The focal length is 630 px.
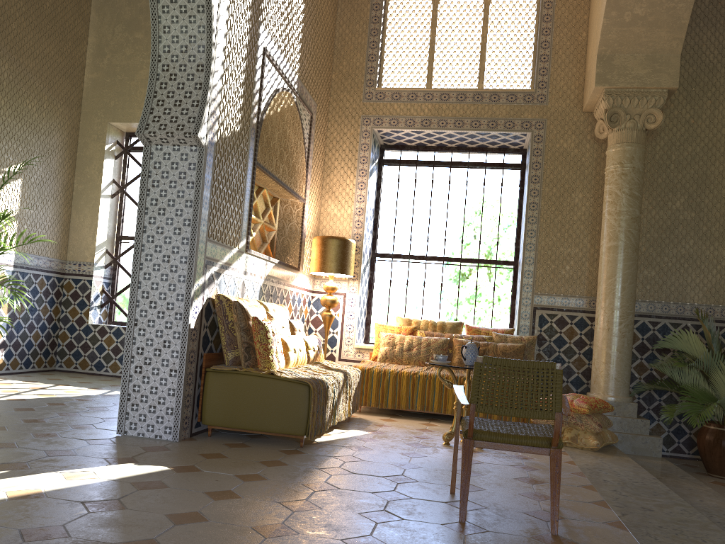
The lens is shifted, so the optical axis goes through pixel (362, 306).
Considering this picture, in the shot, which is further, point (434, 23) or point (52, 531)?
point (434, 23)

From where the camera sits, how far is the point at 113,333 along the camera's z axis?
1214cm

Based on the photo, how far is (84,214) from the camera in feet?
40.6

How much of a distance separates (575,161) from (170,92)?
7035 millimetres

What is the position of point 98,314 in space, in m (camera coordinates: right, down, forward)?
(-5.29, 0.14, 12.54)

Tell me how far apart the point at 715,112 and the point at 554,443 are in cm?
852

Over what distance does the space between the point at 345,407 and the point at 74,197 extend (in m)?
7.76

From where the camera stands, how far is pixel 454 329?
10.8 m

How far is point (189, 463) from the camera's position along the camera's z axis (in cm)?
562

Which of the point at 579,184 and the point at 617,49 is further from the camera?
the point at 579,184

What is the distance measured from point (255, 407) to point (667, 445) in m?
7.21

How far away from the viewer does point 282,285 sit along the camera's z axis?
31.5ft

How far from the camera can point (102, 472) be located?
507 cm

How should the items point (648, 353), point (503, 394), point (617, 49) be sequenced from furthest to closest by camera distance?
point (648, 353) > point (617, 49) > point (503, 394)

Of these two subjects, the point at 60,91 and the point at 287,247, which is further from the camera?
the point at 60,91

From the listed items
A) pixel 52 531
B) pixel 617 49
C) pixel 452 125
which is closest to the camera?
pixel 52 531

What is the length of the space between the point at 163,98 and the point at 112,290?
7.14 metres

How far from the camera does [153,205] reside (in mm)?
6662

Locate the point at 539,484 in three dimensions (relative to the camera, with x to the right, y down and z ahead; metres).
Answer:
(1.68, 1.68, 5.93)

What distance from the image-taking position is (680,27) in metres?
9.27

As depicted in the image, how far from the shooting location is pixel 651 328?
411 inches

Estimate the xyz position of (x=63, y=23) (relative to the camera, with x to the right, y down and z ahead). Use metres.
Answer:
(-5.63, -5.33, 11.80)

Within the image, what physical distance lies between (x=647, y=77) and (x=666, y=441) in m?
5.79
